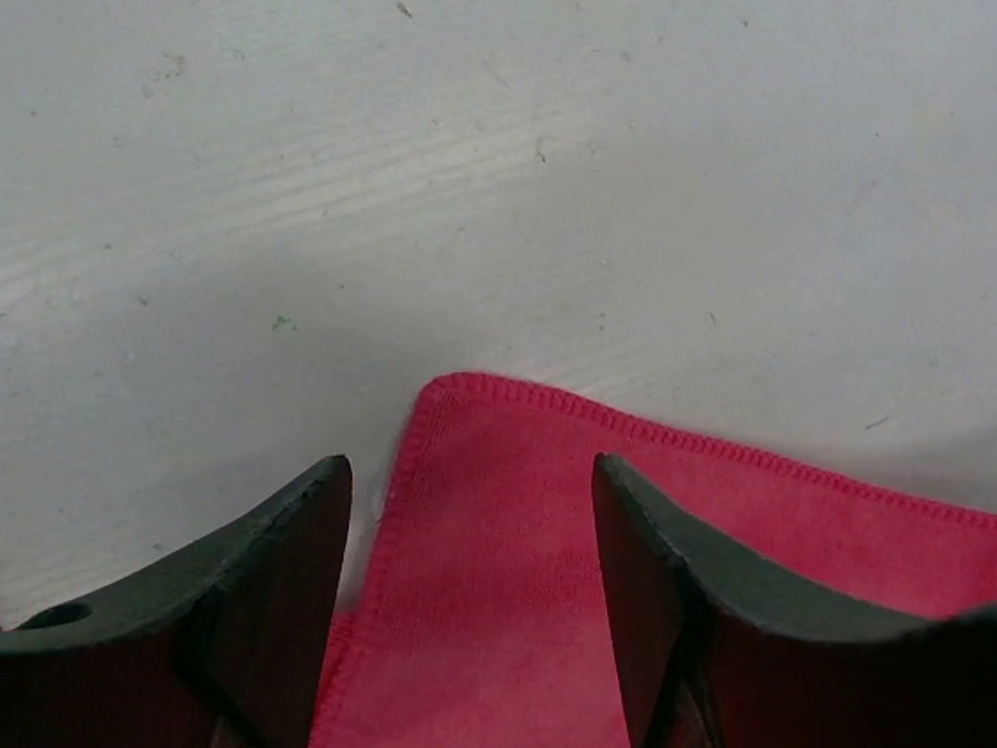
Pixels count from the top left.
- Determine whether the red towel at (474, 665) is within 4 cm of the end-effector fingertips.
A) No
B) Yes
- A
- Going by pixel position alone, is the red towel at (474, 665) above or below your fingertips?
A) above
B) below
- B
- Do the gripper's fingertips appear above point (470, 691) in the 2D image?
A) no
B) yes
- B
